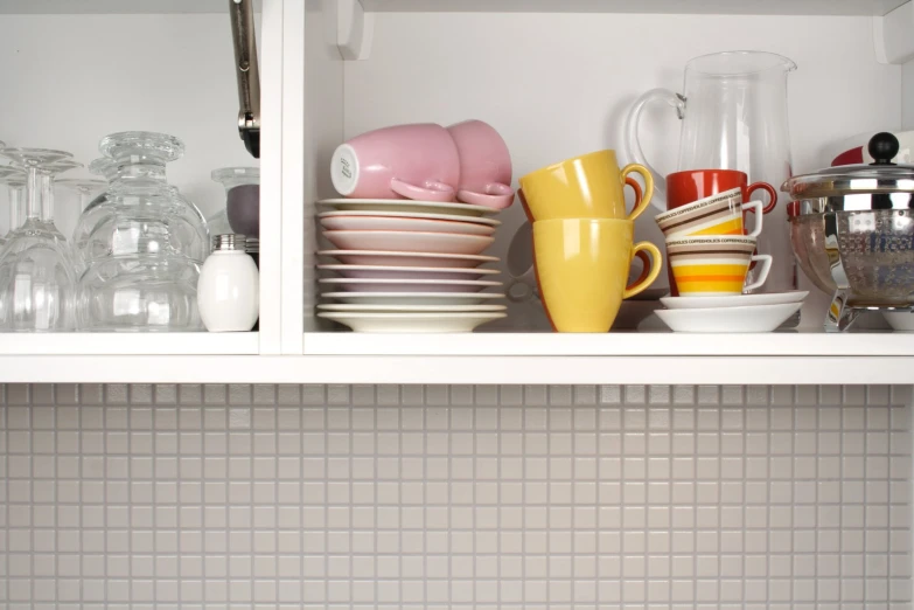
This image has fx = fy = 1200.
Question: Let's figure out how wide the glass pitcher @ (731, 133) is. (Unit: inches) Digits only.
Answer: 5.6

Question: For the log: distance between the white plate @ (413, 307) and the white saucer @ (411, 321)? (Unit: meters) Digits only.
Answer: 0.013

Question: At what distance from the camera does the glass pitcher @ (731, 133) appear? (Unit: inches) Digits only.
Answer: 42.7

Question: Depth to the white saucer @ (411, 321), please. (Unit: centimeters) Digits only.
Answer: 97.1

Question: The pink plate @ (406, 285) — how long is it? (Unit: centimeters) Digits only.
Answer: 14.9

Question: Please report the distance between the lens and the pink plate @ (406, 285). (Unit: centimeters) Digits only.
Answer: 98.2

